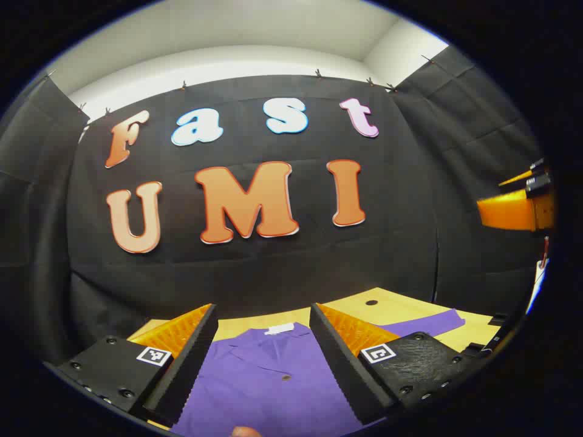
Taking depth into account, the desk seen at x=401, y=309 and the white tag seen at x=280, y=329 are 48 cm apart.
The depth at the white tag seen at x=280, y=329 is 62 cm.
As the crow flies, the point at x=333, y=173 to the point at x=127, y=254 is 102 cm.
The distance between the lens and the point at x=170, y=287 is 67 cm.
